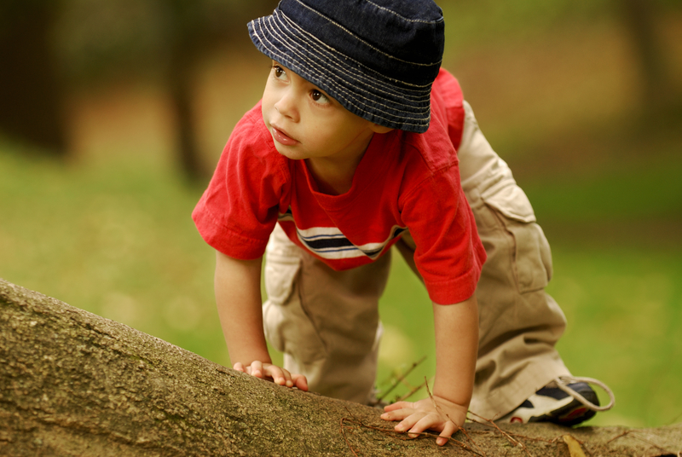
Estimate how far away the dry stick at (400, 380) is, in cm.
254.7
